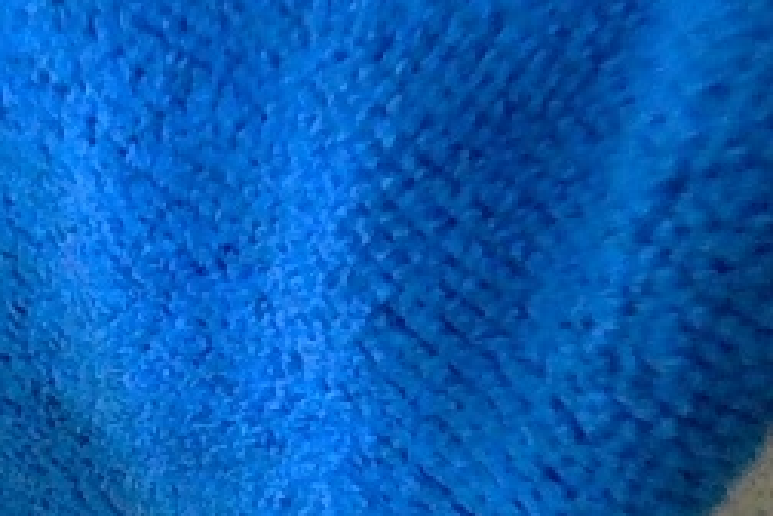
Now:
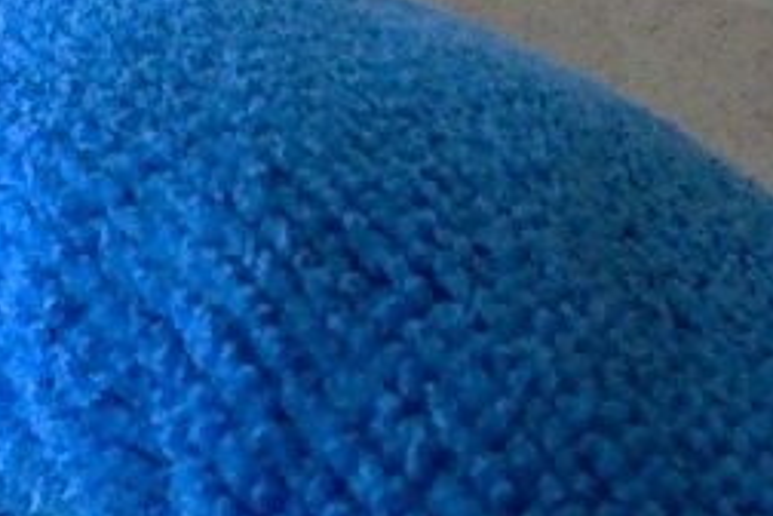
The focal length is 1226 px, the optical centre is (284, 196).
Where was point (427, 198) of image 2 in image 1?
moved
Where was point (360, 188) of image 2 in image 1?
moved
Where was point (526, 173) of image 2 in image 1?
moved
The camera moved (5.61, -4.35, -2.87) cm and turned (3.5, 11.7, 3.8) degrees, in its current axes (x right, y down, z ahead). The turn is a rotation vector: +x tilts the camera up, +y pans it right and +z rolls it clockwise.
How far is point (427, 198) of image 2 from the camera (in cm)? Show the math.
Same point in image 1: it moved, so can't triangulate
Depth by eye ≈ 7.3 cm
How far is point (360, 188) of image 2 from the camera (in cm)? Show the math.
Same point in image 1: it moved, so can't triangulate
Depth by eye ≈ 7.3 cm
